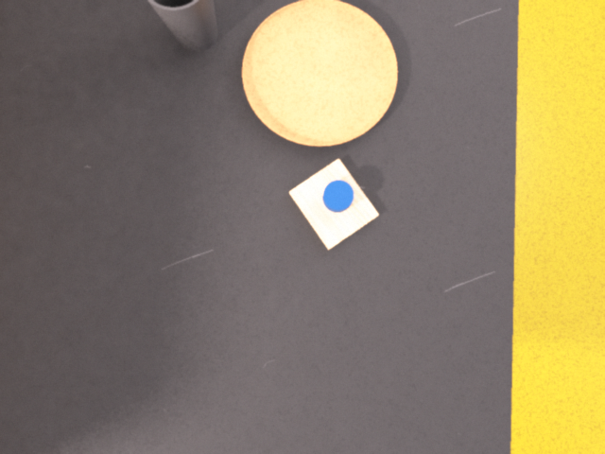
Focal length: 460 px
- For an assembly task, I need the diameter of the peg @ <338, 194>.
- Roughly 35 mm.
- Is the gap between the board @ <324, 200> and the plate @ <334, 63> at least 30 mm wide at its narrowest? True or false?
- False.
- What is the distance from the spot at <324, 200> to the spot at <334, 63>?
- Roughly 175 mm.
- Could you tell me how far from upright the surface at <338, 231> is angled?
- Roughly 90°.
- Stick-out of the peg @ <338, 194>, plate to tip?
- Roughly 19 mm.
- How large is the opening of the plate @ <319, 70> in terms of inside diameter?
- Roughly 181 mm.
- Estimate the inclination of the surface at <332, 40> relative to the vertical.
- Roughly 90°.
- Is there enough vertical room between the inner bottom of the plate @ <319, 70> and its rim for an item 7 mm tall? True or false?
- True.
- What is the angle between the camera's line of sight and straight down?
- Roughly 8°.
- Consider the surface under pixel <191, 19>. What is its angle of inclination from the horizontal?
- Roughly 84°.
